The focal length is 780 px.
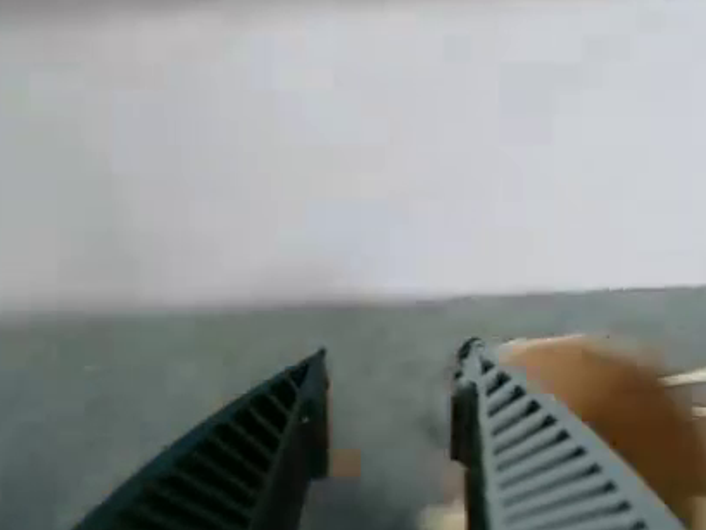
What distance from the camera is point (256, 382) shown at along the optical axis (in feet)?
1.49

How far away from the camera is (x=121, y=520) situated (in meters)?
0.09

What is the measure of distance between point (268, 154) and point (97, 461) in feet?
0.62

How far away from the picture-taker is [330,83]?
1.340 ft

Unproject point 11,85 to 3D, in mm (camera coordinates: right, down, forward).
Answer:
(-175, -92, 401)

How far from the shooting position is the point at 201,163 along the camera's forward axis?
1.428 ft

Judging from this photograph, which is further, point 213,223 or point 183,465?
point 213,223

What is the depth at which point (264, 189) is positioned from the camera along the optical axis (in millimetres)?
449

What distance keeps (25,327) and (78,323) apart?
0.03m

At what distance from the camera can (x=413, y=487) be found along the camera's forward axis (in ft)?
1.29

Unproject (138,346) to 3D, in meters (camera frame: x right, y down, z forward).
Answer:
(-0.132, 0.050, 0.484)

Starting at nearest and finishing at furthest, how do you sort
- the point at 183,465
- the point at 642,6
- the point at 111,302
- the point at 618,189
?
the point at 183,465, the point at 642,6, the point at 618,189, the point at 111,302

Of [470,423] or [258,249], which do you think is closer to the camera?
[470,423]

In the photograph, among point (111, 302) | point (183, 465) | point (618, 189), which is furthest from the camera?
point (111, 302)

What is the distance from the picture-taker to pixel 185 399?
44.7 centimetres

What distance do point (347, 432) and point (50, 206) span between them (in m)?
0.21

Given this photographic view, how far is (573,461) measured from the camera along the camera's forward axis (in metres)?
0.10

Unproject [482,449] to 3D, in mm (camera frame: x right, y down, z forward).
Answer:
(17, 24, 103)

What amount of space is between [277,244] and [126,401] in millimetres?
126

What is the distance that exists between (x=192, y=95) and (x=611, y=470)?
0.35 meters

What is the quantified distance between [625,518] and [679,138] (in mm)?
394

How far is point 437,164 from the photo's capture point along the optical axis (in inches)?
17.41

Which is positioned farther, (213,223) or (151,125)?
(213,223)
